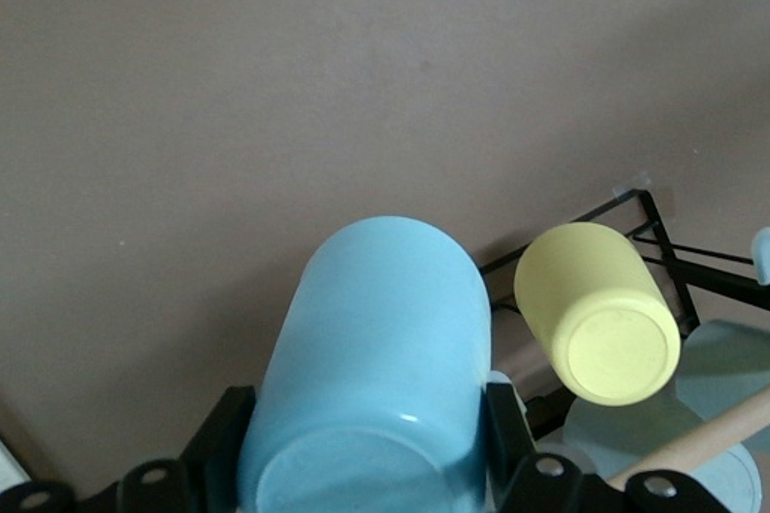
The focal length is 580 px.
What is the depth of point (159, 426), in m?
0.374
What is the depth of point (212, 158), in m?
0.373
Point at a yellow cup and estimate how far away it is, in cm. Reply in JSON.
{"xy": [593, 308], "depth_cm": 25.9}
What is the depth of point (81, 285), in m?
0.361
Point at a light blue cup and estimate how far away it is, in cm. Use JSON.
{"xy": [363, 443], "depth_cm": 12.1}
